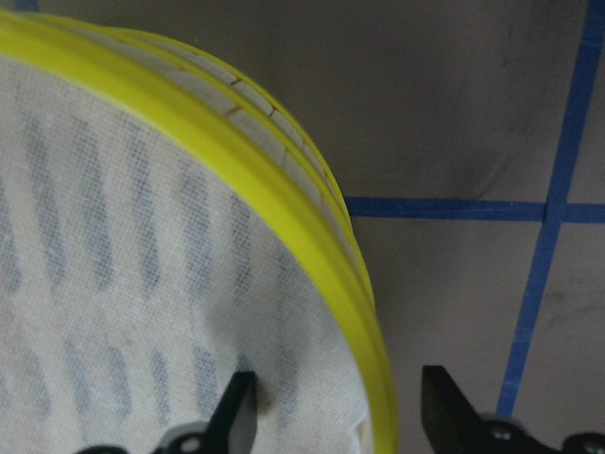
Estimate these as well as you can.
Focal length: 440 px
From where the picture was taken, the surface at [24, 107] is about 11.2 cm away.
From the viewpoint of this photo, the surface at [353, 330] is 11.3 cm away.
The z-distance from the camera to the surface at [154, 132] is 11.4 cm.
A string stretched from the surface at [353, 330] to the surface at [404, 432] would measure 18.4 cm.
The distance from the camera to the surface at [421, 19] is 18.3 cm.
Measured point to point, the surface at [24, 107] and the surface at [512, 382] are 26.3 cm apart.
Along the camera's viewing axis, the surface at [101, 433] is 15.4 cm out.
